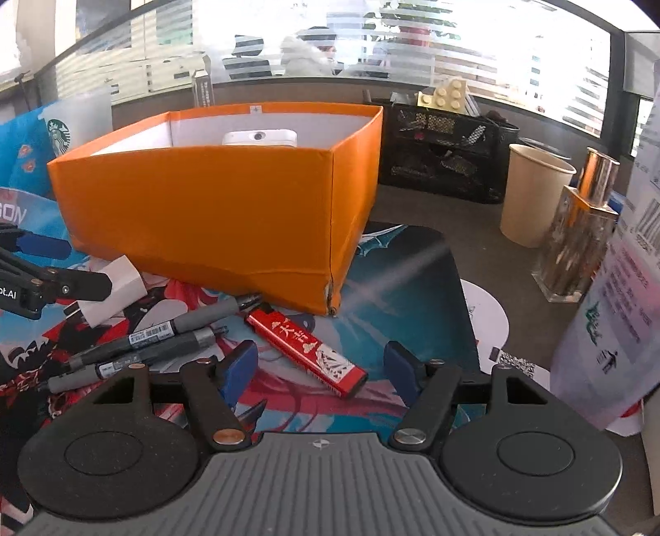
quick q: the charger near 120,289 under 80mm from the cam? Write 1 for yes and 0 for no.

0

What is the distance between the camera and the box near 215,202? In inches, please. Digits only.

6.3

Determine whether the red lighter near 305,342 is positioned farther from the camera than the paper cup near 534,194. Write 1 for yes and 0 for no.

0

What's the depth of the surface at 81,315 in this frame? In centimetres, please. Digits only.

18.6

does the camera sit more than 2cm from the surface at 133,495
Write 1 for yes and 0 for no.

1

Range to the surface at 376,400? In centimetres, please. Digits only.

14.4

